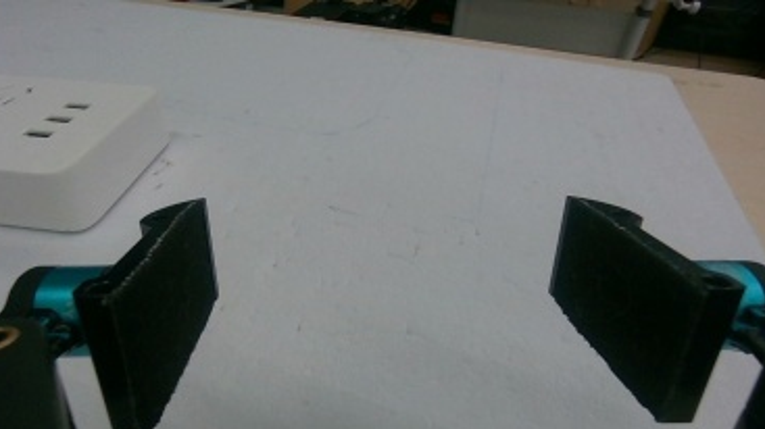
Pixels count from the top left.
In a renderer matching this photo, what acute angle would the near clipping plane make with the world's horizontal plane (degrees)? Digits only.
53
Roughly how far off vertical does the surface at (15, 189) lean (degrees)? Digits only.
3
